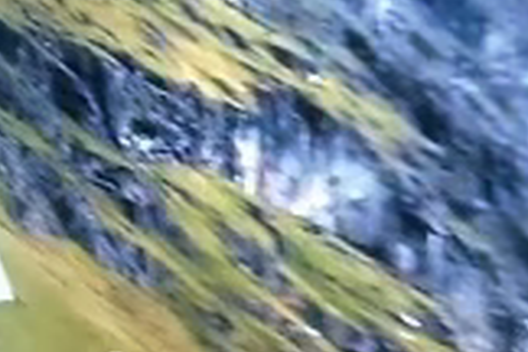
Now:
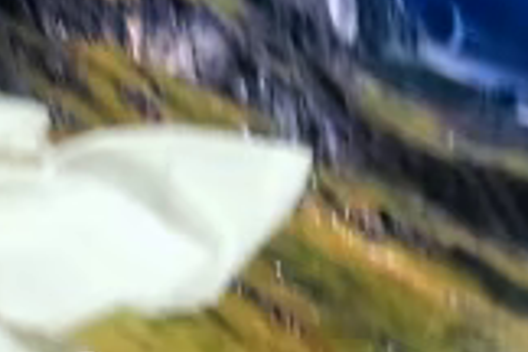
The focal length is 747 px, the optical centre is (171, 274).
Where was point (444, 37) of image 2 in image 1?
out of view
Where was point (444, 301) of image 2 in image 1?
out of view
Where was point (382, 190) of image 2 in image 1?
out of view
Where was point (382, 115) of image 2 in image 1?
out of view
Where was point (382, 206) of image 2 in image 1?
out of view
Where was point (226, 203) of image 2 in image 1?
out of view
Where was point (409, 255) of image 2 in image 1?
out of view
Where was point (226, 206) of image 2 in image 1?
out of view
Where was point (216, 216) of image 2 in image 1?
out of view
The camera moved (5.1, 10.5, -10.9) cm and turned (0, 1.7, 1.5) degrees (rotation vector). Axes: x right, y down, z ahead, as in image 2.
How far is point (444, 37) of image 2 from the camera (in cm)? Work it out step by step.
Same point in image 1: out of view, so can't triangulate
Depth ≈ 41.0 cm
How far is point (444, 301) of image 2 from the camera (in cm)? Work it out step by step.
Same point in image 1: out of view, so can't triangulate
Depth ≈ 43.8 cm
